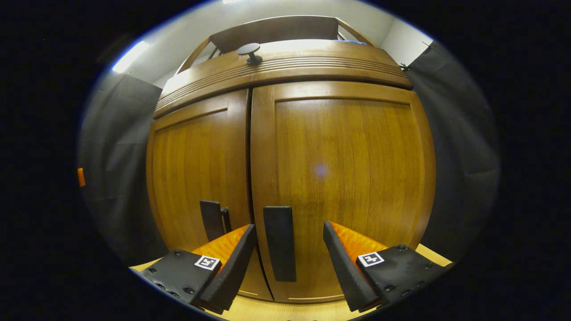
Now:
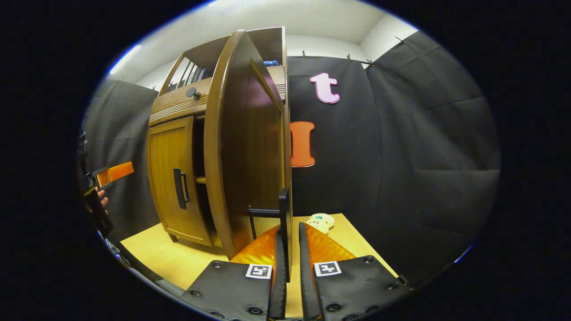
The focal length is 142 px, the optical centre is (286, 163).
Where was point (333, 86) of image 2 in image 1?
hidden
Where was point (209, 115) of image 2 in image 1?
moved
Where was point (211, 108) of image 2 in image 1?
moved
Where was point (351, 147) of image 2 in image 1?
hidden
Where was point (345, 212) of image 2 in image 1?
hidden
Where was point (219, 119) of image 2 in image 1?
moved
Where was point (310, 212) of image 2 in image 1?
hidden
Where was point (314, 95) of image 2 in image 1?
hidden
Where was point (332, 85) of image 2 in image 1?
hidden
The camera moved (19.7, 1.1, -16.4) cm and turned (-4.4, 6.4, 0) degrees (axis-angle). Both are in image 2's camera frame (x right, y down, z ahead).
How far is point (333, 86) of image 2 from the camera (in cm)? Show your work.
In image 1: hidden, so can't triangulate
Depth ≈ 80.7 cm
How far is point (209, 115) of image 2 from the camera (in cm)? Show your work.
In image 1: it moved, so can't triangulate
Depth ≈ 9.4 cm
